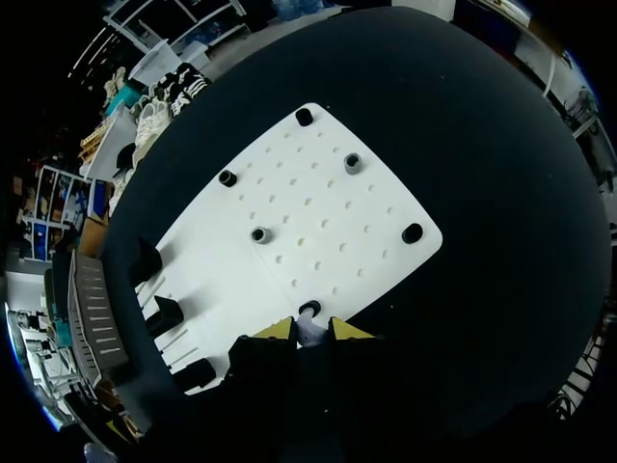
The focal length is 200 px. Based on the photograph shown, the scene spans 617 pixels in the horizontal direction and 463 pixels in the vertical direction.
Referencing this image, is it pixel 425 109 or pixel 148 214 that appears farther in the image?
pixel 148 214

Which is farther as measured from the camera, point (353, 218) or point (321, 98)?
point (321, 98)

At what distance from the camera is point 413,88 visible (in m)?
0.137

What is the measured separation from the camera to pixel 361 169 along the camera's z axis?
5.21 inches

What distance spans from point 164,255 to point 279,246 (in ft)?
0.445

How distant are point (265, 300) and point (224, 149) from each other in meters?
0.152

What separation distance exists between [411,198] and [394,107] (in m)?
0.090

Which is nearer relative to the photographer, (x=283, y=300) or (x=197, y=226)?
(x=283, y=300)

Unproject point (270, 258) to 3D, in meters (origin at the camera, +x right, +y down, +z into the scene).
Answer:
(-0.030, 0.012, 0.142)

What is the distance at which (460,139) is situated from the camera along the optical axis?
4.85 inches

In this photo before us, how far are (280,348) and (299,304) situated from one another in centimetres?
5.5

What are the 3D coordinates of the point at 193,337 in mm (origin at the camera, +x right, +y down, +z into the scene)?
(-113, 90, 153)

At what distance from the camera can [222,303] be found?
148mm

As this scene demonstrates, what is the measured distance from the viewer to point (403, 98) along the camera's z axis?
0.454ft

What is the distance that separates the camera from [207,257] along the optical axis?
0.511 ft

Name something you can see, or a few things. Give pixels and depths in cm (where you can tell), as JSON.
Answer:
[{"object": "black socket", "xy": [309, 305], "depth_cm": 12.3}, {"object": "small pale earbud", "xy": [309, 328]}, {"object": "board", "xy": [318, 222], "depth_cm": 13.6}]

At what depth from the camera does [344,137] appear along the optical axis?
13.9 centimetres

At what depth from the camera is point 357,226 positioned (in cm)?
13.0
